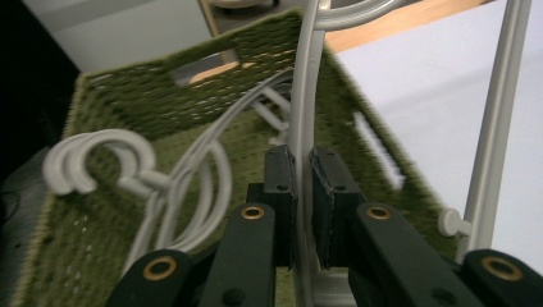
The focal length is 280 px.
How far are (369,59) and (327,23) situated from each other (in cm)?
34.4

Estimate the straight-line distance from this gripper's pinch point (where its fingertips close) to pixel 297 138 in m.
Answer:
0.023

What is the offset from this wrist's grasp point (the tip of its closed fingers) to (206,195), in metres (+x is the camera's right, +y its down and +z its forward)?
(-0.074, 0.034, 0.160)

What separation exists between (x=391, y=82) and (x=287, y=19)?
16.9 cm

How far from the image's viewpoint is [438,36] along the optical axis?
1.368 ft

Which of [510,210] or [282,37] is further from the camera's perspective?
[282,37]

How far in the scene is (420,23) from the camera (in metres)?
0.462

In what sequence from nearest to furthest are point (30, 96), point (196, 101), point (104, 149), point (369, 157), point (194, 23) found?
point (369, 157), point (104, 149), point (196, 101), point (30, 96), point (194, 23)

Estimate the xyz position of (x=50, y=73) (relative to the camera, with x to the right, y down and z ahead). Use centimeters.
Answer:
(-82.4, -29.8, 102.5)

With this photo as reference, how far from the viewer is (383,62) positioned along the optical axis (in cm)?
40.5

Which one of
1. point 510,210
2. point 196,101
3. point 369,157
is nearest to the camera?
point 369,157

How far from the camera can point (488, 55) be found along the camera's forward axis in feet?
1.233

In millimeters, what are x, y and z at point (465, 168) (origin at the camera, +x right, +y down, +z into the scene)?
(202, 15, 288)

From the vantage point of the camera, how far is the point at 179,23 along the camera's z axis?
49.41 inches

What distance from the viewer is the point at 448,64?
1.244ft

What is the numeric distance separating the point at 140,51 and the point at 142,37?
6.8 cm

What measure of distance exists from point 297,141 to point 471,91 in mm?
356

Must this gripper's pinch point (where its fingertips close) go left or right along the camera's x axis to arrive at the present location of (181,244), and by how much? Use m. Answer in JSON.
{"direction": "left", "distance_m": 0.088}

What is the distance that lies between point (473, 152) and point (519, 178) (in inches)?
1.76

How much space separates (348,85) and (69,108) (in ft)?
4.230

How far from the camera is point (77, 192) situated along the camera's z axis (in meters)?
0.235

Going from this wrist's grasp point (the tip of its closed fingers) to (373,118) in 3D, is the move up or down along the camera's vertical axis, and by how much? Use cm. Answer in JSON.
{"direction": "up", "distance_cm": 3.3}

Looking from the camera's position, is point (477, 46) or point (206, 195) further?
point (477, 46)

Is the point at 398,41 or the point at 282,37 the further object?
the point at 398,41

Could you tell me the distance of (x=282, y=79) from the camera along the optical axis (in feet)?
1.135

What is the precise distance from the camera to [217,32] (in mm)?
1366

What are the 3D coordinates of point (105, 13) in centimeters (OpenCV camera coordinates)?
(-68.1, -57.5, 112.8)
